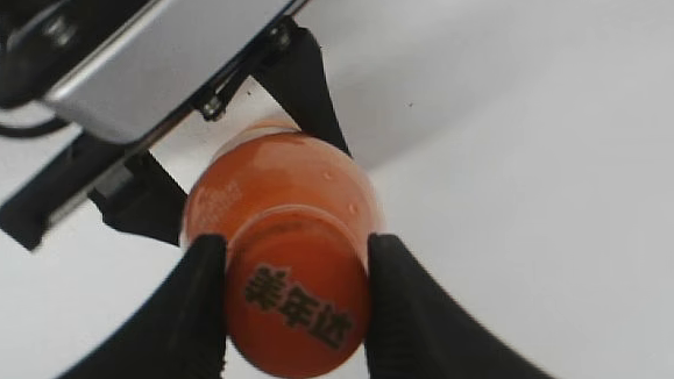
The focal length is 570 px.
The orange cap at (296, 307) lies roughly 1.4 centimeters from the fingertips.
